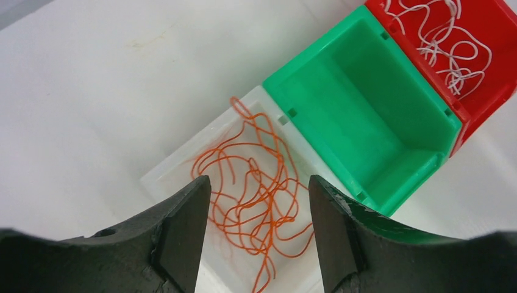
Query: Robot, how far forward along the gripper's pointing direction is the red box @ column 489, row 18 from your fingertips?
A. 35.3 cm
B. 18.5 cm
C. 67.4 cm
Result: B.
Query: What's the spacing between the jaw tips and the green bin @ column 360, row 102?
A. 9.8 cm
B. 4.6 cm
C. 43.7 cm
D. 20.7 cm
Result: D.
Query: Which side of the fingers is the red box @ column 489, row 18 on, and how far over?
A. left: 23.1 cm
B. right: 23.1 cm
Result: B.
